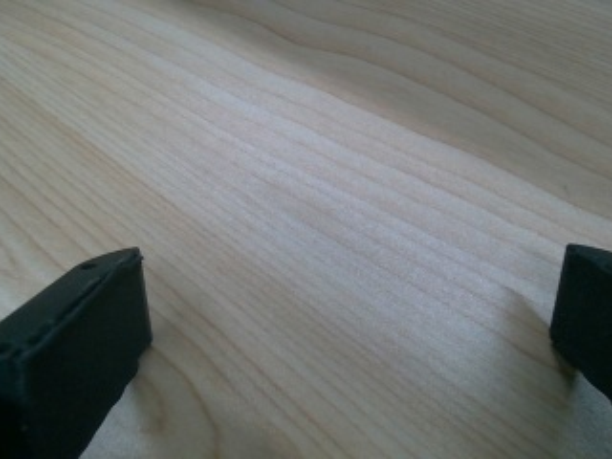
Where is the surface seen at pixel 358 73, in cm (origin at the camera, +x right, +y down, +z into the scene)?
(1.7, -4.9, 13.1)

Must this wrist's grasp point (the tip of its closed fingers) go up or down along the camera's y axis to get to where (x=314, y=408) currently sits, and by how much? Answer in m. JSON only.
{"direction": "down", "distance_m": 0.031}

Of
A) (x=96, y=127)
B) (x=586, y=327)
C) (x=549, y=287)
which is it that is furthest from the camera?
(x=96, y=127)

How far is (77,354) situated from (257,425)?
0.041 meters

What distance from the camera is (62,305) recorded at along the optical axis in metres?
0.061

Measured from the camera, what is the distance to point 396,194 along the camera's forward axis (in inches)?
4.37

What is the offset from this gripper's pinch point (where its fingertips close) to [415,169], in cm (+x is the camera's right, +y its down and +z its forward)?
(2.0, -2.3, 0.3)

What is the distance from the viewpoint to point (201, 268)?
102 millimetres

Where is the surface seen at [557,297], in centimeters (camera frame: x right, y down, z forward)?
(4.9, 1.3, 8.0)

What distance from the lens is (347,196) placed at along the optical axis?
0.111m

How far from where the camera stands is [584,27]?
5.52 inches

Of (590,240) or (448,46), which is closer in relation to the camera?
(590,240)

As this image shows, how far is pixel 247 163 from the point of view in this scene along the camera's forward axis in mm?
116

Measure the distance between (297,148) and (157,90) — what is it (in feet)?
0.161

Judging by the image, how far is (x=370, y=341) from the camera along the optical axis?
0.094m

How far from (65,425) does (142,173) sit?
7.2cm

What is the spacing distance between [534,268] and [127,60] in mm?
136

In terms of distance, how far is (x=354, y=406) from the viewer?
88 millimetres

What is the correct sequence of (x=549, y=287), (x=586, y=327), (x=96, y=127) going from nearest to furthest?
(x=586, y=327)
(x=549, y=287)
(x=96, y=127)

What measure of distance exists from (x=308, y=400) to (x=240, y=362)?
0.017 meters

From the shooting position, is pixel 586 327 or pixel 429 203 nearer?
pixel 586 327

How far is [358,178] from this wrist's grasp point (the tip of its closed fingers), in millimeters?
21

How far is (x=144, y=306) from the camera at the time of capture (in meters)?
0.079

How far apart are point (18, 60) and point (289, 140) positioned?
9.5 centimetres

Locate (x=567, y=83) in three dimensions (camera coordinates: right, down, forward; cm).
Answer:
(8.2, -4.6, 12.9)

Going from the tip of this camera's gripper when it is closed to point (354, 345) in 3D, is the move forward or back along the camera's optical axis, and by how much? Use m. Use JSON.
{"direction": "back", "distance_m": 0.019}
